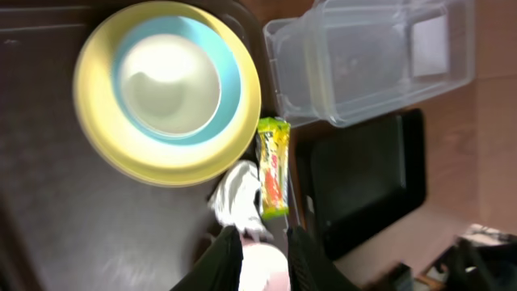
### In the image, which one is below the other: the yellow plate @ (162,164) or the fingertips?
The fingertips

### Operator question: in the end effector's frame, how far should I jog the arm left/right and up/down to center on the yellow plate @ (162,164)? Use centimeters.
Left 10.5 centimetres / down 7.0 centimetres

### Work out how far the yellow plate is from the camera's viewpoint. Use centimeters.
28.2 centimetres

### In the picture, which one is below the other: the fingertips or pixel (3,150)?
The fingertips

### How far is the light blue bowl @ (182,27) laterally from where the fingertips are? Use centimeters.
Left 8.0 centimetres

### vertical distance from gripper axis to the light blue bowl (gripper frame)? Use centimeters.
Up 6.4 centimetres

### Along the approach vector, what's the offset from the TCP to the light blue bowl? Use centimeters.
22.3 centimetres

